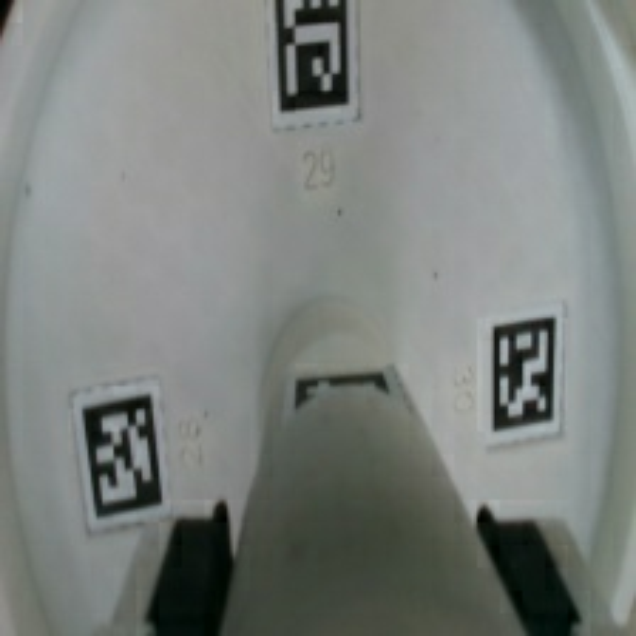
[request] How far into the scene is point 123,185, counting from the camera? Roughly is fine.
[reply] 122 mm.
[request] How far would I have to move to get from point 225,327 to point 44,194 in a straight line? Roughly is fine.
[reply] 52 mm.
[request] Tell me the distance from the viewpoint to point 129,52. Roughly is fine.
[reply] 118 mm.
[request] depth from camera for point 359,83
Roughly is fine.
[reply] 125 mm.
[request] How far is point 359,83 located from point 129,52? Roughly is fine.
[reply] 61 mm.
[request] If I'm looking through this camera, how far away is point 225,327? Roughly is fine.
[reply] 130 mm.
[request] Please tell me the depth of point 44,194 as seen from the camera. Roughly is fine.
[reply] 120 mm.
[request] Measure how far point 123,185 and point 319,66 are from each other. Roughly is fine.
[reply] 56 mm.
